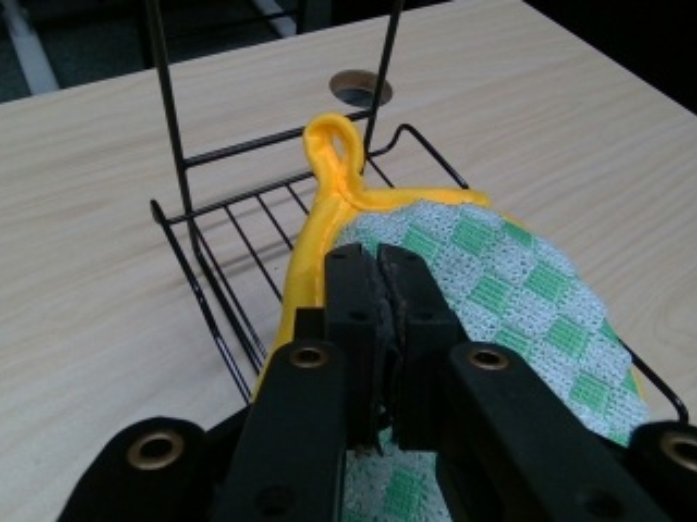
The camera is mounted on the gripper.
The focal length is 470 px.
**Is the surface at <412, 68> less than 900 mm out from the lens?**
yes

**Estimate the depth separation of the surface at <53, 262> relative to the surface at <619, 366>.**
114 mm

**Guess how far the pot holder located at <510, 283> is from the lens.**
136 mm

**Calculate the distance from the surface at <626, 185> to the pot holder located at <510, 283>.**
260 mm

